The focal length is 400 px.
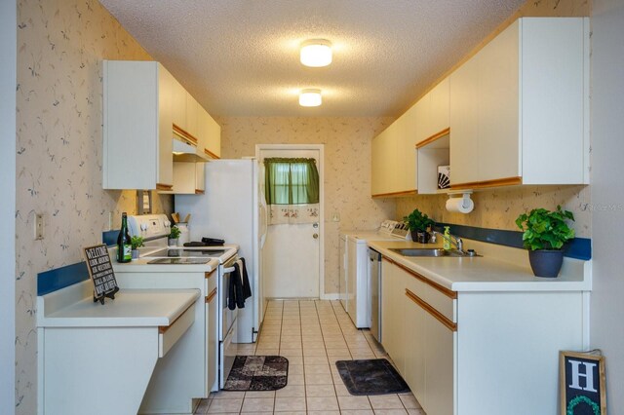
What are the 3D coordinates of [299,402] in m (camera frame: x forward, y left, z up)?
(2.48, 0.08, -1.22)

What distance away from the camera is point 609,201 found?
5.44ft

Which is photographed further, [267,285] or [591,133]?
[267,285]

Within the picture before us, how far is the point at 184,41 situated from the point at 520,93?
84.6 inches

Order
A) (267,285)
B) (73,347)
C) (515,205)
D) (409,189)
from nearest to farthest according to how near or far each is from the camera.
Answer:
(73,347)
(515,205)
(409,189)
(267,285)

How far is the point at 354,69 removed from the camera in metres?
3.30

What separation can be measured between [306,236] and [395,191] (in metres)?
1.66

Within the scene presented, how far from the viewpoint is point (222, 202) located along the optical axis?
3.48 meters

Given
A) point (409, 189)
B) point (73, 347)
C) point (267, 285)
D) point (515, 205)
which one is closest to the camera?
point (73, 347)

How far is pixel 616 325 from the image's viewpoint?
5.33 feet

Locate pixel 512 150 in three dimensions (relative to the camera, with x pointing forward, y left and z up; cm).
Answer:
(179, -91, 26)

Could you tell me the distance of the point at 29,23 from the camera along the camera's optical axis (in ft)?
5.34

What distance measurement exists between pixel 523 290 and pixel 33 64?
2.32m

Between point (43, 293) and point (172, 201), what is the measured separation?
1.87m

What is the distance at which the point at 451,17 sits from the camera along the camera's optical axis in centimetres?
239

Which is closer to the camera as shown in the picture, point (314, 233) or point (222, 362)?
point (222, 362)

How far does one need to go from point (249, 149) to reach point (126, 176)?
2.83 meters

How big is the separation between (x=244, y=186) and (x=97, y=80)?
1.49 m

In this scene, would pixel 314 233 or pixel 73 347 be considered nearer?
pixel 73 347

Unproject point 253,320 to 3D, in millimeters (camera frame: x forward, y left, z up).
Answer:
(3545, 520, -1009)

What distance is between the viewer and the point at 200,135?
3.33 metres

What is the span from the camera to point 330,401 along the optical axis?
8.17ft

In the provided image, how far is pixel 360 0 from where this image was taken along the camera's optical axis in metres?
2.20
